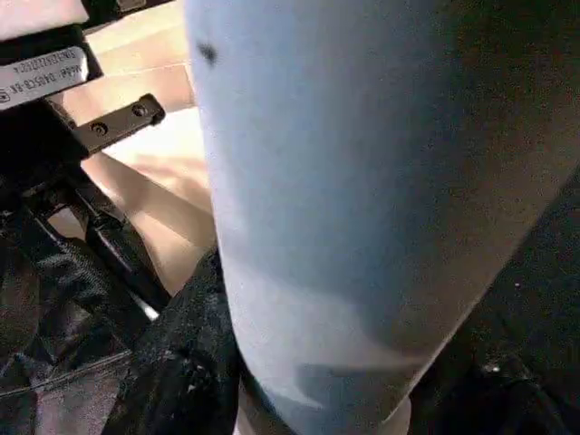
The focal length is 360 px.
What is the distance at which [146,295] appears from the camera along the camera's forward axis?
15.0 cm

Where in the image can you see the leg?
(362, 200)
